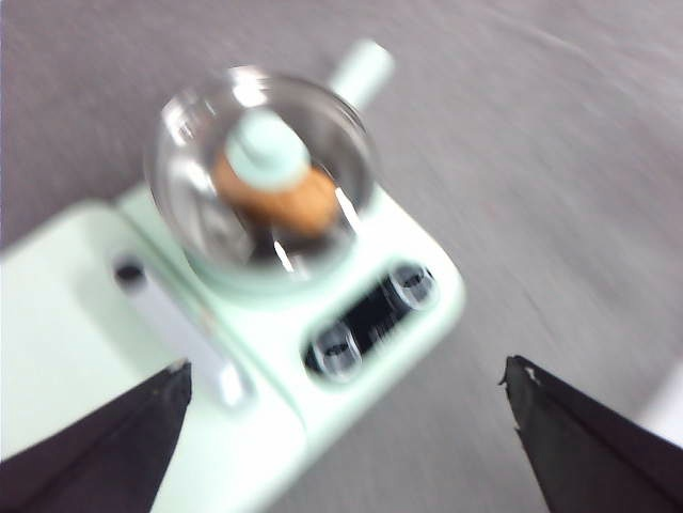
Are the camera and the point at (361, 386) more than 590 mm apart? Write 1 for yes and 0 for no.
0

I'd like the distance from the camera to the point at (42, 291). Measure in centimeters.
~34.5 cm.

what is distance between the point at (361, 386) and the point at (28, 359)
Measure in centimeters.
~23.4 cm.

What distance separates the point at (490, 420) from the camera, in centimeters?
~43.9 cm.

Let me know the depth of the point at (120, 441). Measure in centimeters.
~9.1 cm.

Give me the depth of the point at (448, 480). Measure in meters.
~0.419 m.

